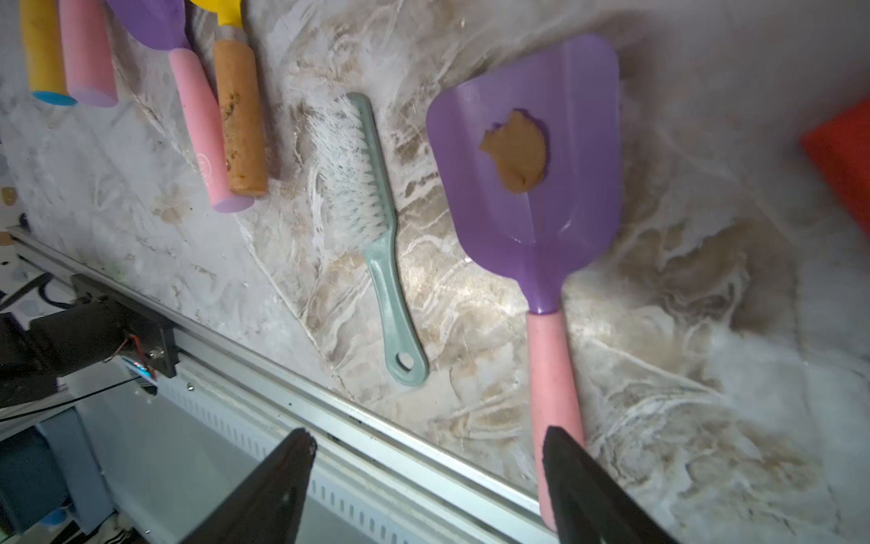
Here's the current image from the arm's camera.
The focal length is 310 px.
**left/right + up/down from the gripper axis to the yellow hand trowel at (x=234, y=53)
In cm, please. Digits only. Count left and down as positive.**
11.3, -11.3

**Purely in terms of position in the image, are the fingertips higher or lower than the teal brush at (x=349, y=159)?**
lower

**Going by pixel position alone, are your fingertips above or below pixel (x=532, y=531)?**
above

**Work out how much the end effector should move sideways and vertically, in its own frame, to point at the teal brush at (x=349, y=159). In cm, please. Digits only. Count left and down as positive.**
4.4, -6.4

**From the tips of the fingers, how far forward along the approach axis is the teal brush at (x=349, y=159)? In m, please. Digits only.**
0.108

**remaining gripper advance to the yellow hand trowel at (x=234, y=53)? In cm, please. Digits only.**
14.4

